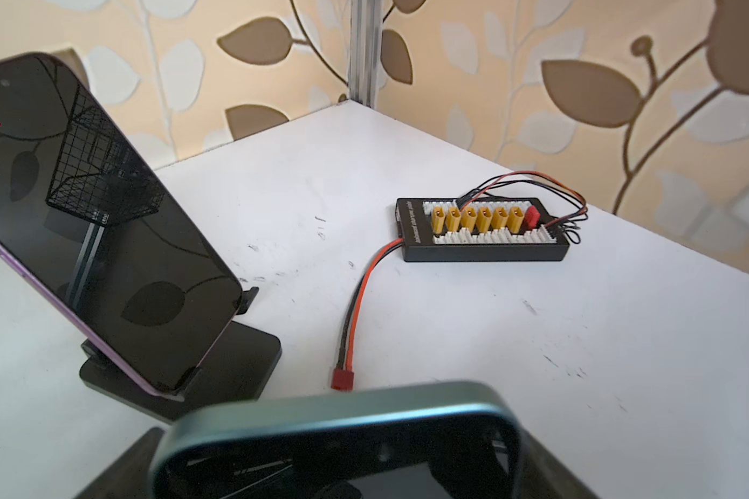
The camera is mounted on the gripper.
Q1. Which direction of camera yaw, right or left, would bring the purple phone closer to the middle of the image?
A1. Left

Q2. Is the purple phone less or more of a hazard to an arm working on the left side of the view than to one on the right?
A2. More

